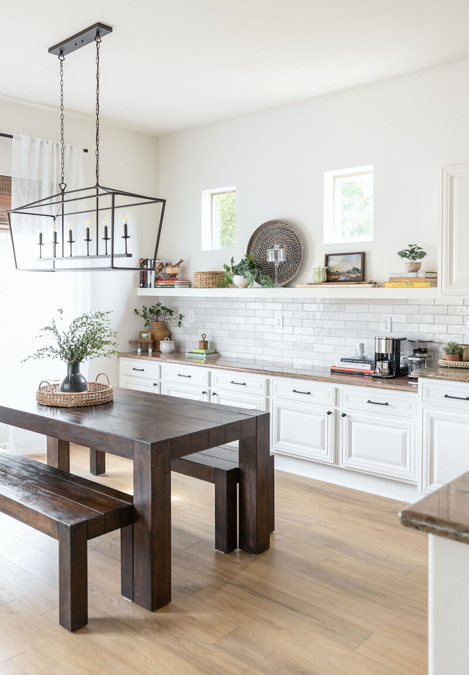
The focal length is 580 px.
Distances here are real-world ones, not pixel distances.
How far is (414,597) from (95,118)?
483cm

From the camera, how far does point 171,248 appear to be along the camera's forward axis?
19.6ft

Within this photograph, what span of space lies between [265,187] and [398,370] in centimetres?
202

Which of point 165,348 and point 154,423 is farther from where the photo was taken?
point 165,348

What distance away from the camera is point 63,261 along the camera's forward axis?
204 inches

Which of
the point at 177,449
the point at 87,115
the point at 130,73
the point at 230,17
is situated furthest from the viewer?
the point at 87,115

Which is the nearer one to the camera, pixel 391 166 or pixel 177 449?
pixel 177 449

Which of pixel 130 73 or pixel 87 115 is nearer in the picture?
pixel 130 73

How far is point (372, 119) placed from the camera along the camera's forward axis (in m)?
4.41

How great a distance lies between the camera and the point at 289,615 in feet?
8.47

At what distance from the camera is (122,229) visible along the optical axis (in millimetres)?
5656

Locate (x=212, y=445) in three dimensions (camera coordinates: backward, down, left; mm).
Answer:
(-2902, 544, 111)

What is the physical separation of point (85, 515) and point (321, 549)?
1417 millimetres

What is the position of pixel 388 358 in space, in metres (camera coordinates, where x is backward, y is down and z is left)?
(-4.23, 0.16, -1.14)

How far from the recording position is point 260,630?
8.12ft

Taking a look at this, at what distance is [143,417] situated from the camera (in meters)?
3.12

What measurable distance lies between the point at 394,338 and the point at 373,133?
158cm

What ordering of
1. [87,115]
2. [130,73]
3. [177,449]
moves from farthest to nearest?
[87,115]
[130,73]
[177,449]

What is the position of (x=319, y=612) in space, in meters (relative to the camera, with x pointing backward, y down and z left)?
(-2.61, 1.25, -0.39)

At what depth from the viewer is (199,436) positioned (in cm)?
282

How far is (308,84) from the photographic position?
4395mm

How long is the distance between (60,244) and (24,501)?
266 cm

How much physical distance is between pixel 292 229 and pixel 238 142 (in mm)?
1048
